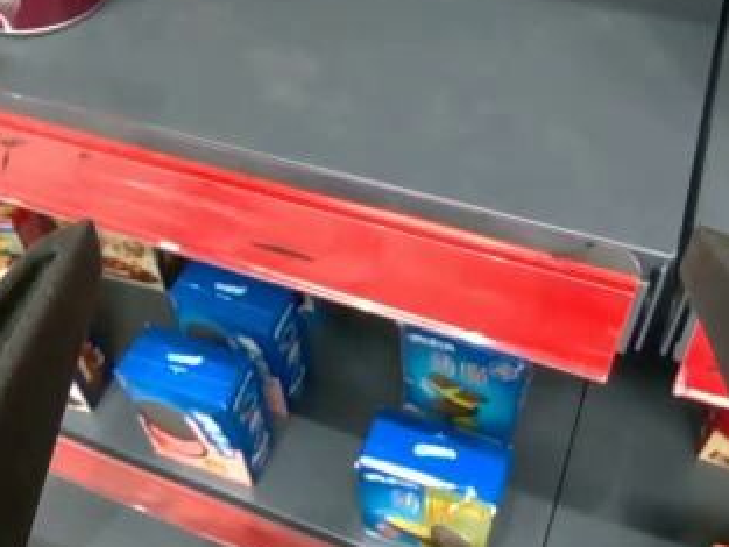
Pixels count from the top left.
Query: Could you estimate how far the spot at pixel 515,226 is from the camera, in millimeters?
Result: 264
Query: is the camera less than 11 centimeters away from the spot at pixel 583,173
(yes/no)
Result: No.
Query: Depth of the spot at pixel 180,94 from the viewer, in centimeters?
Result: 31.7
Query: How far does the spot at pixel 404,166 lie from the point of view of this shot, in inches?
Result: 11.1
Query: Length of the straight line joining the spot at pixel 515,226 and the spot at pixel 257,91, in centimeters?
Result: 12.4
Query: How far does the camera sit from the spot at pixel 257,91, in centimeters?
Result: 31.5
